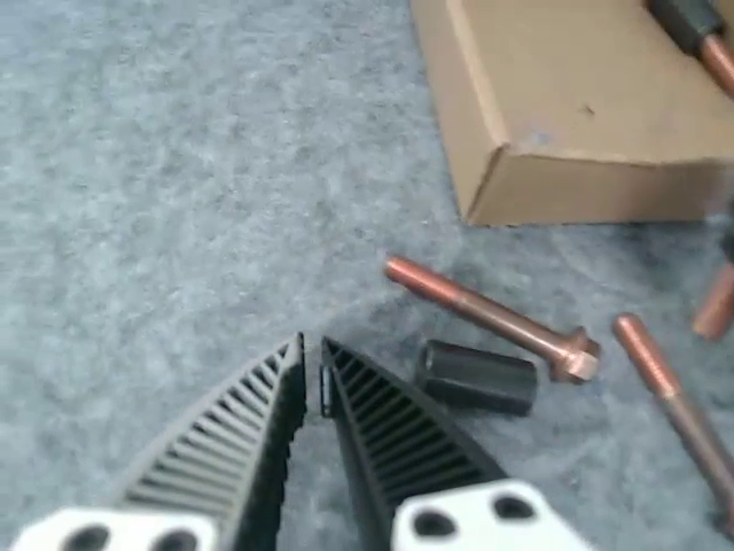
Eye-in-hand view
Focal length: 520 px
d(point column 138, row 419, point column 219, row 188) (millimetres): 80
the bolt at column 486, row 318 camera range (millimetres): 162
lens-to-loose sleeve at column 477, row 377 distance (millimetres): 146
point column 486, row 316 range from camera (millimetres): 161
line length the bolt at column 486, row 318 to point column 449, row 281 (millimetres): 16
